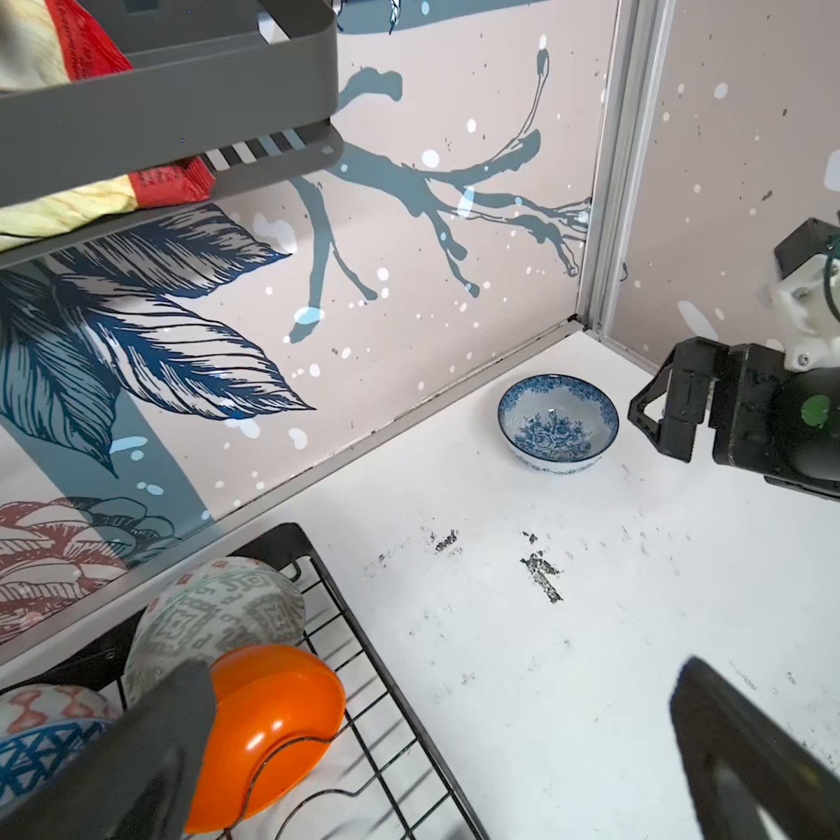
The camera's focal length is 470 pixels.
Exercise: find the lateral displacement from the fingertips to the orange bowl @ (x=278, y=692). A rough figure will do.
Answer:
10 cm left.
how far ahead along the gripper direction is the orange bowl
A rough figure will do.
Answer:
~13 cm.
